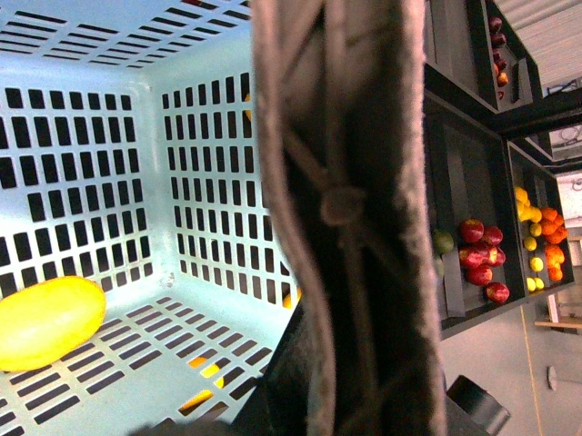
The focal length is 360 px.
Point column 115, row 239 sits 31 centimetres from the camera.
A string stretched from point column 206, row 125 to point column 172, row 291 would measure 16 centimetres.
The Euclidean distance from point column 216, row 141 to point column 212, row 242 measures 9 centimetres.
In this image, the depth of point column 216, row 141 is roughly 29 centimetres.
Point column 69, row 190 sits 28 centimetres from the camera.
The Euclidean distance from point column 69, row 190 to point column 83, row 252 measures 5 centimetres.
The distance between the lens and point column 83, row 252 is 29 centimetres.
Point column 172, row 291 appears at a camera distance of 35 centimetres.
